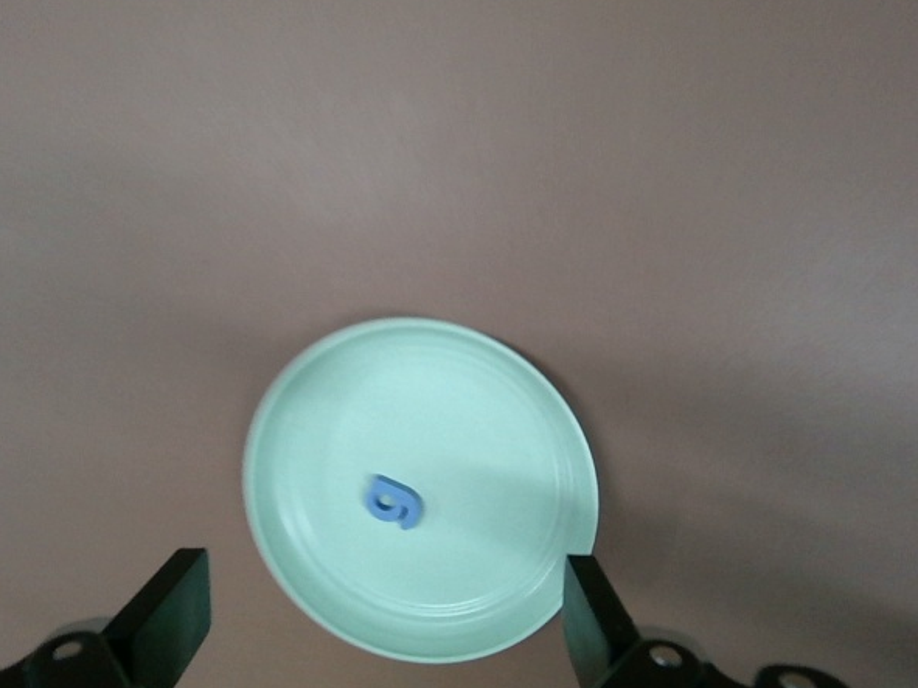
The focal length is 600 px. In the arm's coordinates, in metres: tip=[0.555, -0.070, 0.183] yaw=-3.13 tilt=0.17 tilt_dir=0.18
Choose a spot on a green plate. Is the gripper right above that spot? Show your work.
Green plate: pixel (418, 474)
Going straight down, the gripper lands at: (462, 427)
Gap right in the image ≈ -0.026 m
Gap up in the image ≈ -0.030 m
Image right, in the arm's axes = (cos(yaw), sin(yaw)) = (cos(-3.13), sin(-3.13)) = (-1.000, -0.012)
Image up, in the arm's axes = (-sin(yaw), cos(yaw)) = (0.012, -1.000)
Move = gap right × image right + gap up × image up = -0.026 × (-1.000, -0.012) + (-0.030) × (0.012, -1.000) = (0.026, 0.030) m
Target = tip + move = (0.555, -0.070) + (0.026, 0.030) = (0.581, -0.040) m
Length of the move = √(0.026² + 0.030²) = 0.040 m
Lined up (within 0.02 m)? 0.040 ≥ 0.02, so no
